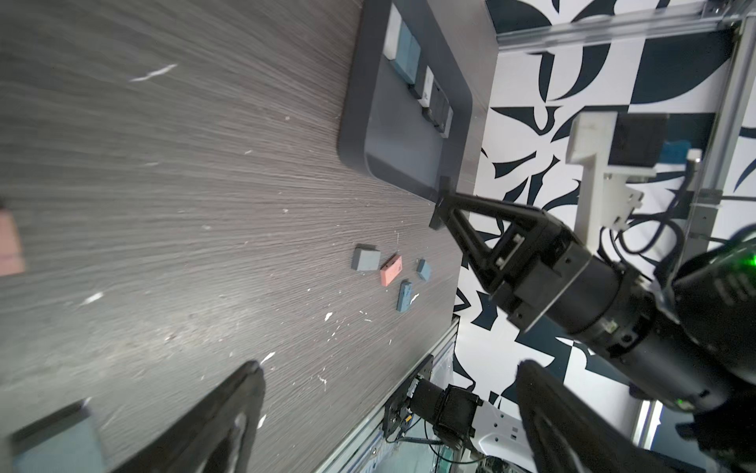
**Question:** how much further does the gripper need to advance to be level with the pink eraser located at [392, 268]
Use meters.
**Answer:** Around 0.261 m forward.

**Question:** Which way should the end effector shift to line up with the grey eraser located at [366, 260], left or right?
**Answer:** Confirmed: left.

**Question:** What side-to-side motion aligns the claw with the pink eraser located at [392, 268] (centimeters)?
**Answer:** Something like 1.2 cm to the right.

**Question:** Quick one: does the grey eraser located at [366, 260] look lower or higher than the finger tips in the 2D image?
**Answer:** The grey eraser located at [366, 260] is higher in the 2D image.

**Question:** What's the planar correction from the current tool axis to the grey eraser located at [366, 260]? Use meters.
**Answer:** In gripper coordinates, pointing the fingers straight at the grey eraser located at [366, 260] calls for a shift of 0.023 m to the left and 0.095 m down.

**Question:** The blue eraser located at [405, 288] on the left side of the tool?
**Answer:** Nope

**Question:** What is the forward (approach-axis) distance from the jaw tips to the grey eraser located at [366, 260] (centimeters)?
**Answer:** 21.5 cm ahead.

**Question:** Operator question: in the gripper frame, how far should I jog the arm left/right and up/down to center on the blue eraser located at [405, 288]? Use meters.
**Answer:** It's 0.036 m to the right and 0.197 m down.

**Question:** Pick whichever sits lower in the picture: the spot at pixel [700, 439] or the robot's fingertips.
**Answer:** In the picture, the spot at pixel [700, 439] appears lower than the robot's fingertips.

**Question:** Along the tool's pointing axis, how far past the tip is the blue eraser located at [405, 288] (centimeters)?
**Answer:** 29.1 cm in the pointing direction.

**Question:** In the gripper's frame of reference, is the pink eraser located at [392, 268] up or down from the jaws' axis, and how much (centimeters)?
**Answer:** You'd move 13.9 cm down.

